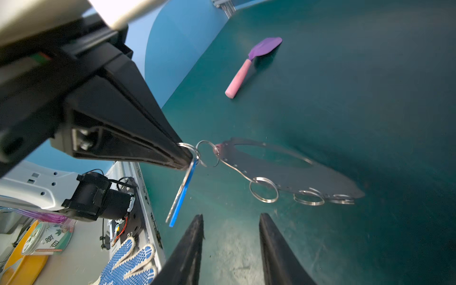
Question: If this photo were flipped upside down, would the purple shovel appear below the pink handle?
Answer: Yes

Question: Going from the bottom of the image toward the top, which do you get to later: the pink handle or the purple shovel?
Answer: The purple shovel

Question: In the camera image, if the gripper moves a little to the right, is it moving toward or away from the purple shovel?
Answer: Toward

Question: To separate the purple shovel from the gripper, is it good advice to move the purple shovel toward the camera image's left?
Answer: No

